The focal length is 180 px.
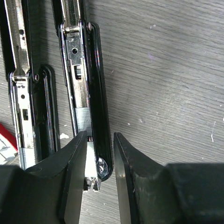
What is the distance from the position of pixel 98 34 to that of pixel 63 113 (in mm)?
80

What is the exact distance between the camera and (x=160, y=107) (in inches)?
6.64

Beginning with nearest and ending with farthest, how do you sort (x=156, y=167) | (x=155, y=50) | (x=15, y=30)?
(x=156, y=167)
(x=15, y=30)
(x=155, y=50)

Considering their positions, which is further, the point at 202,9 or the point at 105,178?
the point at 105,178

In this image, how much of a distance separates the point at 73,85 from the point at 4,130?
0.102 metres

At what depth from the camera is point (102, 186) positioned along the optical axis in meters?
0.201

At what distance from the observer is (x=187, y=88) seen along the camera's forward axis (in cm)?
16.2

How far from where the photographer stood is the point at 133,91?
166 mm

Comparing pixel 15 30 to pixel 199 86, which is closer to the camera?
pixel 15 30

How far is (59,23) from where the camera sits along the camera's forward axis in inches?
5.12

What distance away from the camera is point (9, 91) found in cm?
14.4

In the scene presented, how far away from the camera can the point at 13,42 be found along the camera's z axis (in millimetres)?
136

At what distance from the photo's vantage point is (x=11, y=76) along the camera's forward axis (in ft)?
0.464

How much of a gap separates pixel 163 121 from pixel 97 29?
3.89 inches

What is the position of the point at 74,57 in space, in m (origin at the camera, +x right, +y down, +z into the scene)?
(-0.027, -0.040, 0.133)

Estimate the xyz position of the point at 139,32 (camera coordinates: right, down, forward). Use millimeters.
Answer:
(23, -65, 151)

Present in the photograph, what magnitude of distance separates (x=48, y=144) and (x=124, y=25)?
0.413 feet
